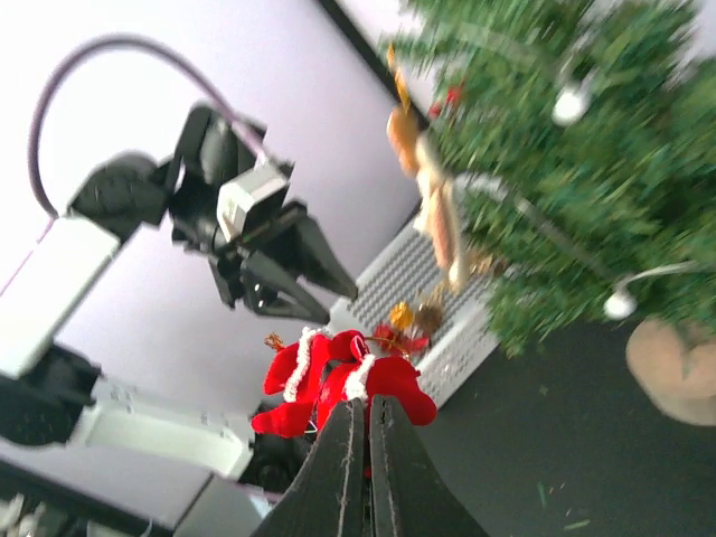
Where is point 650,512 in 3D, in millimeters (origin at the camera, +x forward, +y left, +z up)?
(360, -247, -202)

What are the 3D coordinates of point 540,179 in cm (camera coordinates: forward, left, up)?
(25.1, -10.8, 5.2)

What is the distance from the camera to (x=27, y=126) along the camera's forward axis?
26.28 inches

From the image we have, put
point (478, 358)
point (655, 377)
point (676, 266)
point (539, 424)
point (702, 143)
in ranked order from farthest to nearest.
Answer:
1. point (478, 358)
2. point (539, 424)
3. point (655, 377)
4. point (676, 266)
5. point (702, 143)

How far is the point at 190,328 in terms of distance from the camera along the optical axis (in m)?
0.812

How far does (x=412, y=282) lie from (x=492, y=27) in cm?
54.0

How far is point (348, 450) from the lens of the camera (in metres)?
0.070

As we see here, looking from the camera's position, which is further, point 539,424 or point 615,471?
point 539,424

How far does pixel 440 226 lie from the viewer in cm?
26.7

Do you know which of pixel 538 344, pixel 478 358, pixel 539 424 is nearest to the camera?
pixel 539 424

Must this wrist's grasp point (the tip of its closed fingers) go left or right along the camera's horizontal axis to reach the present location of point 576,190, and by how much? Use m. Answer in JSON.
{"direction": "right", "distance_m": 0.111}

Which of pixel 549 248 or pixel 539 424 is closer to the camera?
pixel 549 248

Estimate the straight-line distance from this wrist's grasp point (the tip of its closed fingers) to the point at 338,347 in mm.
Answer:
24

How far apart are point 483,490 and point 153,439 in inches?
14.56

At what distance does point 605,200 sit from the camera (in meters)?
0.217

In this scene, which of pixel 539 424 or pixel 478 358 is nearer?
pixel 539 424

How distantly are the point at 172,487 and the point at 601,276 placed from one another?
0.825m

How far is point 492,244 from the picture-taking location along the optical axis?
11.47 inches

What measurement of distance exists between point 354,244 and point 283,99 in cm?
33.5

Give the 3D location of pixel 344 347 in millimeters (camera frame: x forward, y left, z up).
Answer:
(115, 2, -20)

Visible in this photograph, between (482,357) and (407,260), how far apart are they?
22.5cm

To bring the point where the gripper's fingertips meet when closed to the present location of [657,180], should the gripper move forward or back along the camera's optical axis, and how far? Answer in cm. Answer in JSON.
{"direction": "forward", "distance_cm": 11.0}

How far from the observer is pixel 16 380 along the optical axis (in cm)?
41.7

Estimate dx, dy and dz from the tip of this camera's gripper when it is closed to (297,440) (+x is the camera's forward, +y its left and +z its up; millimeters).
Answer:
(475, 77, -189)

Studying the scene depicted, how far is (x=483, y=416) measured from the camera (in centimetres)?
52.7

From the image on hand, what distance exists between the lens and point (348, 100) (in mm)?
966

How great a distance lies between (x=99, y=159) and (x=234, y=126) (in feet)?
1.549
